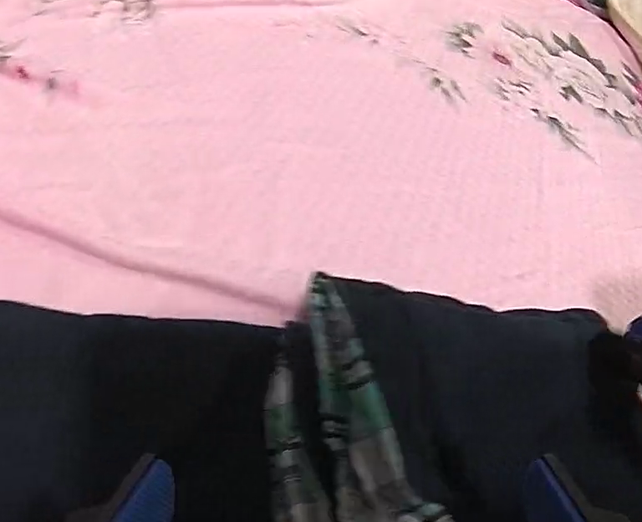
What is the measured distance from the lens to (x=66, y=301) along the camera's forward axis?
0.203 m

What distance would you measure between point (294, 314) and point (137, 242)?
0.081m

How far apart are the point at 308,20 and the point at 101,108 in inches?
7.21

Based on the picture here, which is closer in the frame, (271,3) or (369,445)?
(369,445)

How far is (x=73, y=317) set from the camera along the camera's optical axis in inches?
6.93

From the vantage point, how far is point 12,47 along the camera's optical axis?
28.7 centimetres

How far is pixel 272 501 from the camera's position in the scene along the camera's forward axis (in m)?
0.150

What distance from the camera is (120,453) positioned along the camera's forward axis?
0.152m

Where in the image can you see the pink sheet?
(221, 124)

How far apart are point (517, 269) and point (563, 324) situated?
71mm

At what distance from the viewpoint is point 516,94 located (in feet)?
1.315

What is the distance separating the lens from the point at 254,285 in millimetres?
230

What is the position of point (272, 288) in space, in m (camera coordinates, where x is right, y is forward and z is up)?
(-0.022, 0.230, -0.012)

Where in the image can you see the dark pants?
(28, 459)

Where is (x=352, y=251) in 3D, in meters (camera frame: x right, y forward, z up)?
(0.015, 0.255, 0.005)

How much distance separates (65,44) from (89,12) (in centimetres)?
4.4

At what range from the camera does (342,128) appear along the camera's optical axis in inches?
12.20

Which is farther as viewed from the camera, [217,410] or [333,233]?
[333,233]

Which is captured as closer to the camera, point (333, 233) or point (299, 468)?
point (299, 468)
